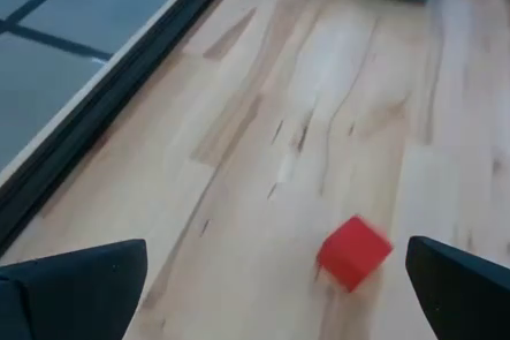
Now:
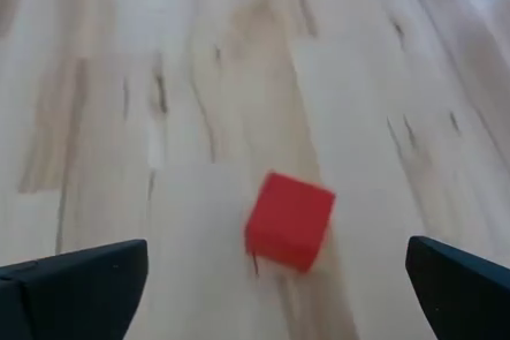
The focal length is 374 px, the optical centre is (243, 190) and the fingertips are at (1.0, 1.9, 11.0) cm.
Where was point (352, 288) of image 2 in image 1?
[379, 318]
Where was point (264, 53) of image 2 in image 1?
[384, 143]
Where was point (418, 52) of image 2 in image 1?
[506, 189]
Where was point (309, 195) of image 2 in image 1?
[375, 240]
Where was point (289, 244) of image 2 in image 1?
[348, 265]
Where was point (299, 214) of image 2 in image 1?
[363, 248]
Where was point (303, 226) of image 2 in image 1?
[363, 257]
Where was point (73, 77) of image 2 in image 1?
[251, 102]
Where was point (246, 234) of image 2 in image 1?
[322, 248]
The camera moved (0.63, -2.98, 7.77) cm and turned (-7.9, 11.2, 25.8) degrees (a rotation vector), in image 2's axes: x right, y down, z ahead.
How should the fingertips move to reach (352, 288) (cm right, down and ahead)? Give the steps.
Match in image 1: (379, 318)
Lens distortion: small
Without the rotation = (379, 318) rotated by (7.9, -11.2, -25.8) degrees = (328, 209)
Parallax in y = 209 - 288 = -79 px
Pixels from centre = 209 - 190 = 19 px
Depth = (focal length · move down - pixels from centre · move ahead) / parallax = (374 · (-2.98) - 19 · 7.77) / (-79) = (-1114.52 - 147.63) / (-79) = -1262.15 / (-79) = 16.0 cm
Right of the camera = (x - centre x) · depth / focal length = (352 - 243) · 16.0 / 374 = 4.7 cm
Down from the camera = (y - centre y) · depth / focal length = (288 - 190) · 16.0 / 374 = 4.2 cm
Offset = (right, down, depth) - fingertips = (4.7, 4.2, 16.0) - (1.0, 1.9, 11.0) = (3.7, 2.3, 5.0) cm
Between the fingers? no
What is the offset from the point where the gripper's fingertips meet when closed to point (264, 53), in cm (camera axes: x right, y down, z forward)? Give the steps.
Match in image 1: (384, 143)
Lens distortion: small
Without the rotation = (384, 143) rotated by (7.9, -11.2, -25.8) degrees = (266, 53)
Parallax in x = 266 - 264 = 2 px, too small to triangulate
Depth ≈ 23.1 cm
Right of the camera = (x - centre x) · depth / focal length = (264 - 243) · 23.1 / 374 = 1.3 cm
Down from the camera = (y - centre y) · depth / focal length = (53 - 190) · 23.1 / 374 = -8.5 cm
Offset = (right, down, depth) - fingertips = (1.3, -8.5, 23.1) - (1.0, 1.9, 11.0) = (0.3, -10.4, 12.1) cm
Between the fingers? no
